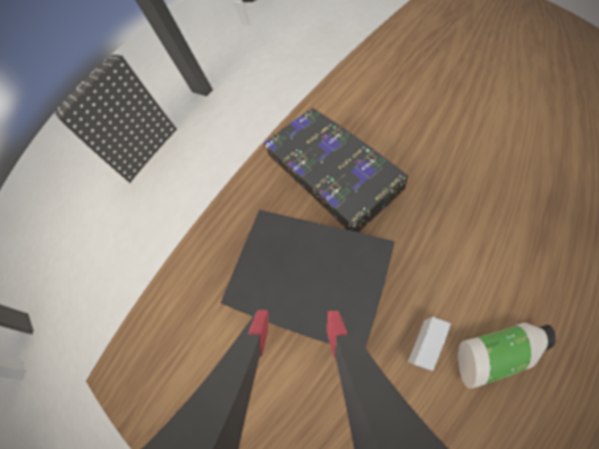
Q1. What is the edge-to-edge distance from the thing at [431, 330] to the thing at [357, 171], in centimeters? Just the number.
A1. 13.4

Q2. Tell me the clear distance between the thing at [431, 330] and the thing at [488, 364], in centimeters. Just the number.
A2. 2.5

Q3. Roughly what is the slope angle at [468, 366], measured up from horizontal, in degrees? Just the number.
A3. 90

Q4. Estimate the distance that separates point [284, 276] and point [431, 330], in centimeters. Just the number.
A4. 17.0

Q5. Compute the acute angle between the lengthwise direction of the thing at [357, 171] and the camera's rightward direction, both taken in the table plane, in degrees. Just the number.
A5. 51

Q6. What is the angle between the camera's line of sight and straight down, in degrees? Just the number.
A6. 28

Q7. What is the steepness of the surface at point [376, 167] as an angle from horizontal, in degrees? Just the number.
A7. 0

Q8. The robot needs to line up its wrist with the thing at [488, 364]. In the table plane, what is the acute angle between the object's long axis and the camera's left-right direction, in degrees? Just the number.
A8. 4

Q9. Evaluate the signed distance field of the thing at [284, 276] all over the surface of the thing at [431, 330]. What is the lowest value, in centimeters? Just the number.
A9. 5.2

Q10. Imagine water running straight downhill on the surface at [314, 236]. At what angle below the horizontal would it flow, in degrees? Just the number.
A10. 0

